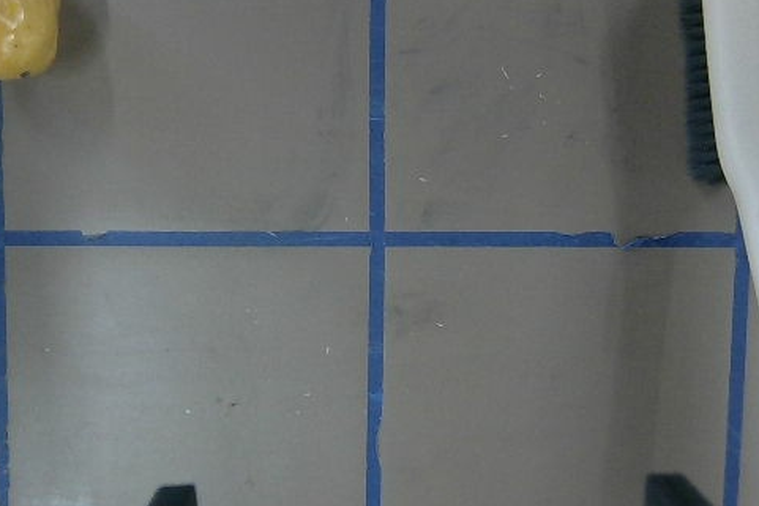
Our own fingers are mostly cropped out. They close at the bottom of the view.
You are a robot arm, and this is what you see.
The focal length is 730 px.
### How far is the brush handle seen at 739,13 in front of your fingers, counting only the direction they point?
A. 8.2 cm
B. 18.2 cm
C. 12.2 cm
D. 27.0 cm
D.

### How far to the left or right of where the gripper is pointing is the brush handle seen at 739,13?
A. 19.8 cm to the left
B. 19.8 cm to the right
B.

